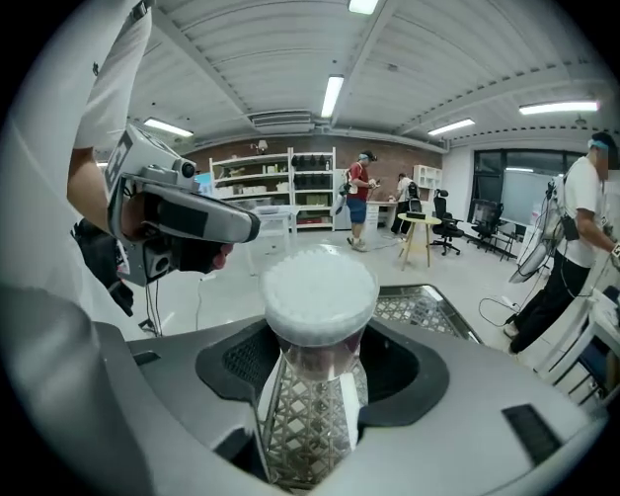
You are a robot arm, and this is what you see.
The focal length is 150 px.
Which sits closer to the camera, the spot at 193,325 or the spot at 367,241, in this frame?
Looks like the spot at 193,325.
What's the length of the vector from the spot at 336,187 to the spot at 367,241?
Close to 146 centimeters.
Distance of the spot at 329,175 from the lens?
The spot at 329,175 sits about 324 centimeters away.
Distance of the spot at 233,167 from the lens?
Somewhere near 343 centimeters.
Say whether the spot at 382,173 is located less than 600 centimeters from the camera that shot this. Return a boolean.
true
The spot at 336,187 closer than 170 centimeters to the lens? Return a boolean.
false
